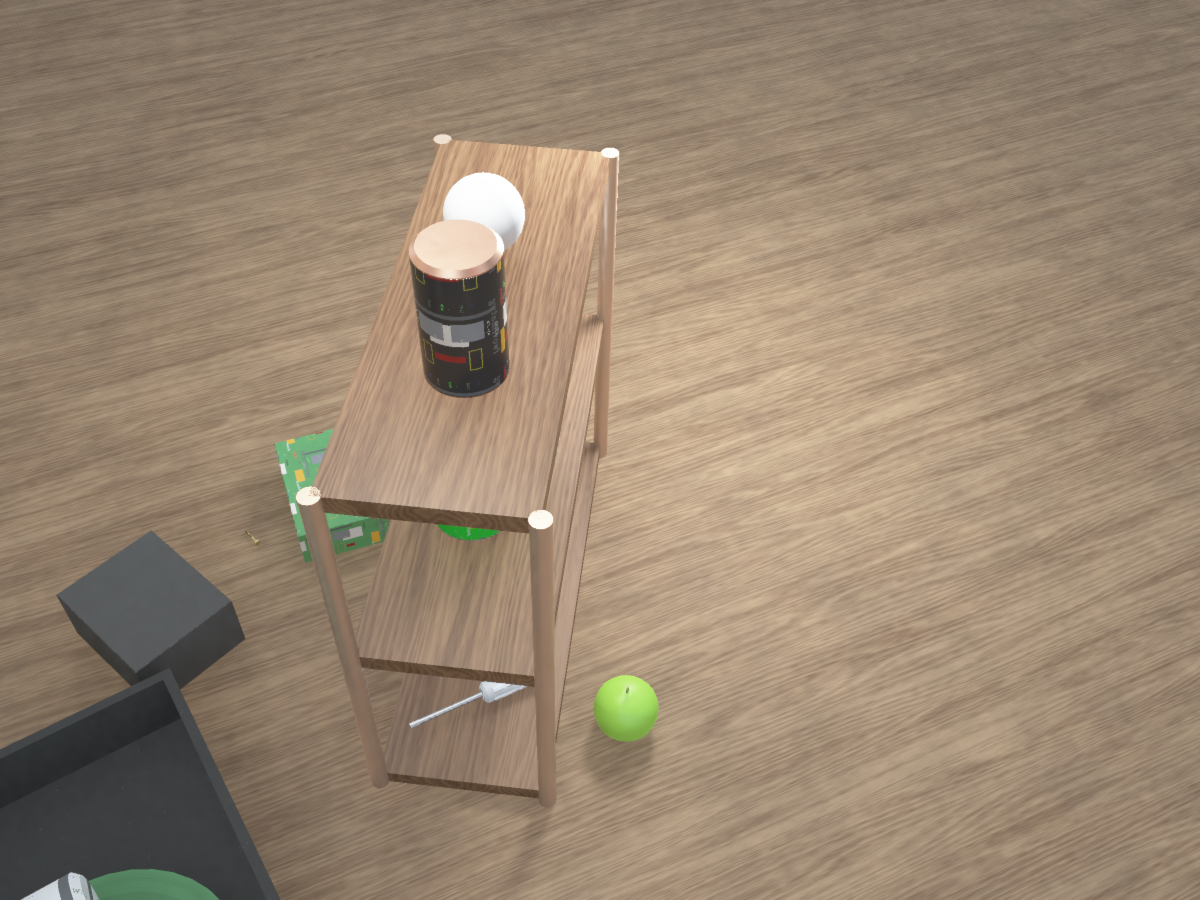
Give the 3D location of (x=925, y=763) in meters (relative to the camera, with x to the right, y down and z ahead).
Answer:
(0.323, 0.311, 1.132)

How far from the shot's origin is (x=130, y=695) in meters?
1.079

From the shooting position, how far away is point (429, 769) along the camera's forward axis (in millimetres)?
1097

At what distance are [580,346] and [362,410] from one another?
398 mm

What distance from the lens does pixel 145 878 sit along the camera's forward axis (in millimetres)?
1012

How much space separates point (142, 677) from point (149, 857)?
0.169 meters

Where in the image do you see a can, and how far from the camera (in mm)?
(461, 307), 793 mm

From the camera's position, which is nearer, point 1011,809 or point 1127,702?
point 1011,809

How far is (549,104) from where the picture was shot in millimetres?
1955

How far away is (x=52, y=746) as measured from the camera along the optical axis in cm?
106.2

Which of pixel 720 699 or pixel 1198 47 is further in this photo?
pixel 1198 47

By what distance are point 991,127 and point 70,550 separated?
1.567 meters

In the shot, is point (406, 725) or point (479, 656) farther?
point (406, 725)

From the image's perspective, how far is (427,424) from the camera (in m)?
0.844

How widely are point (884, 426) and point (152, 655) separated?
896 mm

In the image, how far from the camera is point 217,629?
1.166 meters

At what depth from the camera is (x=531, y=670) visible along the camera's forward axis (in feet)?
3.080

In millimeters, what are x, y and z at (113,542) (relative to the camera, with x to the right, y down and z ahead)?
(-553, 105, 1295)
